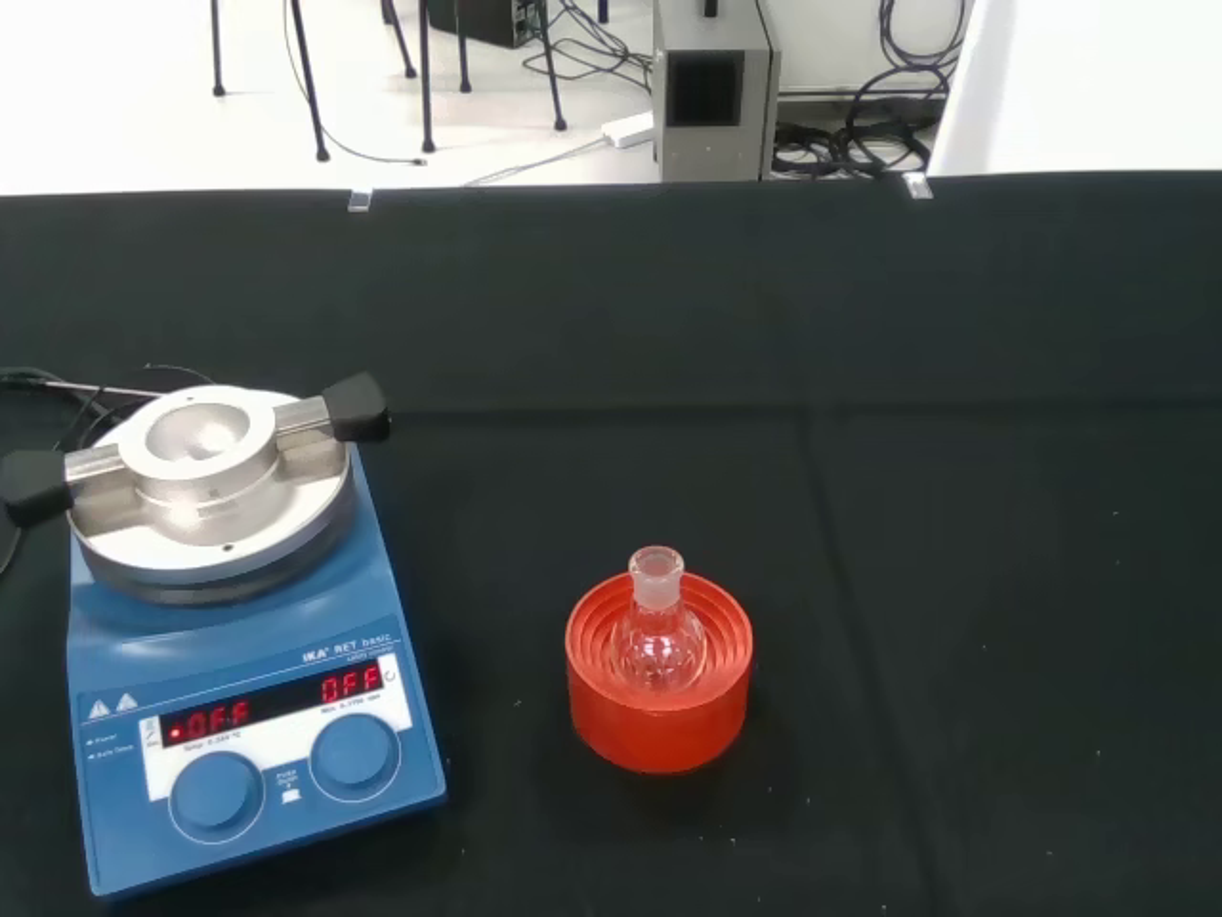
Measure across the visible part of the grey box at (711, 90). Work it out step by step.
Actual span: about 23.4 cm
Endpoints: (653, 90), (776, 90)
Span in pixels = 776 - 653 = 123 px
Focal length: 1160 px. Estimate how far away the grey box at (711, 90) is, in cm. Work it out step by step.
Distance from the camera = focal length * actual span / span in pixels = 1160 * 23.4 / 123 = 220.7 cm
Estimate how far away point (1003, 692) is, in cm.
62.2
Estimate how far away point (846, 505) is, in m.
0.733
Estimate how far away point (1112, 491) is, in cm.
74.4
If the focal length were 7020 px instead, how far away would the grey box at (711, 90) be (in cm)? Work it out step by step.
Distance from the camera = focal length * actual span / span in pixels = 7020 * 23.4 / 123 = 1335.5 cm
